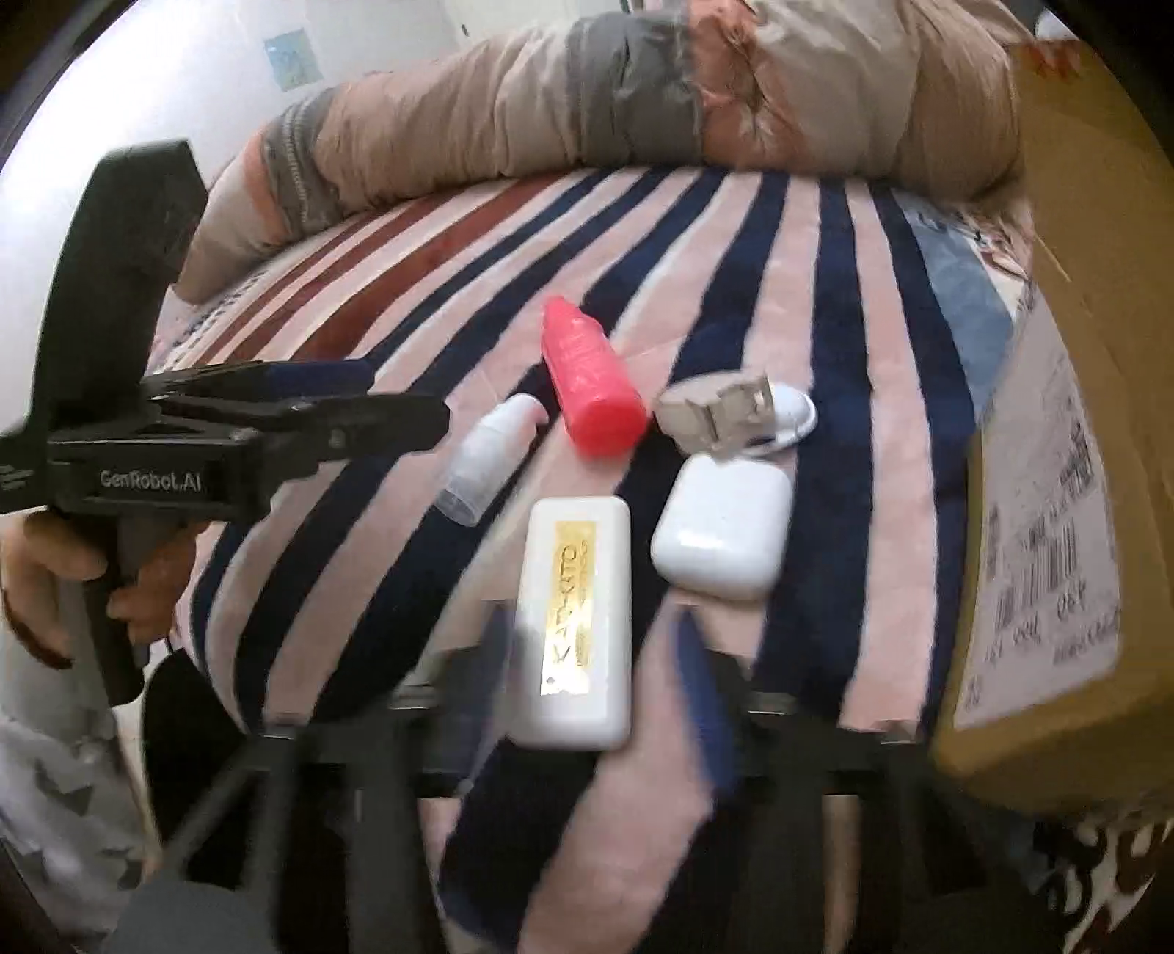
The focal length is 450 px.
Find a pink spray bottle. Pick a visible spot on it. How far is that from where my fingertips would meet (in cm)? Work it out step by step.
Where the fingertips would meet: at (590, 625), depth ~ 12.9 cm
Pink spray bottle: at (591, 382), depth ~ 17.5 cm
Forward = object depth - fingertip depth = 17.5 - 12.9 = 4.6 cm
Right of the fingertips ~ 0.1 cm
Down from the fingertips ~ -8.3 cm
Straight-line distance = sqrt(forward**2 + right**2 + down**2) = sqrt(4.6**2 + 0.1**2 + (-8.3)**2) = 9.5 cm
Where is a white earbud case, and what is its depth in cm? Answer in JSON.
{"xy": [722, 532], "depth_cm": 13.7}
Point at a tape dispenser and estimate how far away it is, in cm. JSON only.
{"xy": [726, 417], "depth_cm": 15.2}
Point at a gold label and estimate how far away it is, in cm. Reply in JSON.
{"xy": [575, 623], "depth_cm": 12.6}
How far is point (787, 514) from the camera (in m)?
0.14
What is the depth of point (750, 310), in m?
0.23
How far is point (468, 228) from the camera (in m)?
0.41
